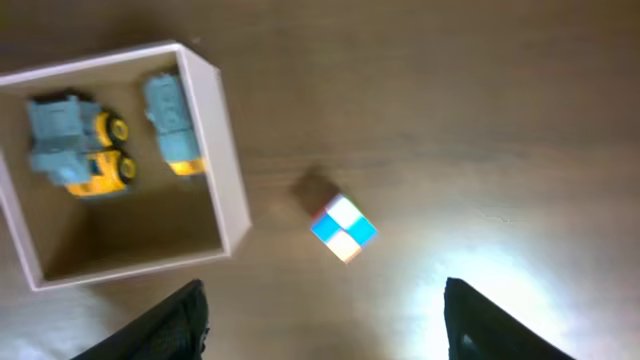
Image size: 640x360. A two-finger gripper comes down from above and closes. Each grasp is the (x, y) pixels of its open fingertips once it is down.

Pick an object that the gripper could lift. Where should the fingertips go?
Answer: [[318, 242], [364, 200]]

